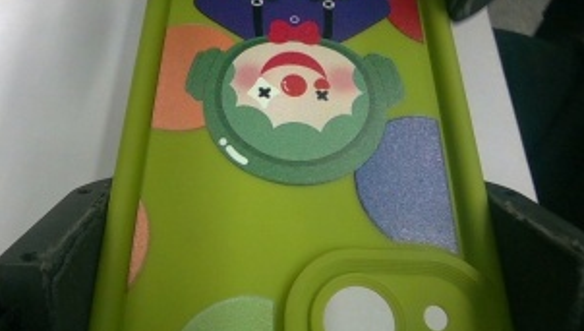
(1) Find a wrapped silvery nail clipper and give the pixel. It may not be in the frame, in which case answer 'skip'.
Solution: skip
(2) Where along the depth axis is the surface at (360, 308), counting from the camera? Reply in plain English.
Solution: The camera is 68 mm from the surface at (360, 308).
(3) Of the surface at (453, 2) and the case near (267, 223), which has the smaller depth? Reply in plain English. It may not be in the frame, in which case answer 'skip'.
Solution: The case near (267, 223) is in front.
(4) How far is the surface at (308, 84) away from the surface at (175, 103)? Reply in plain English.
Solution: Close to 27 mm.
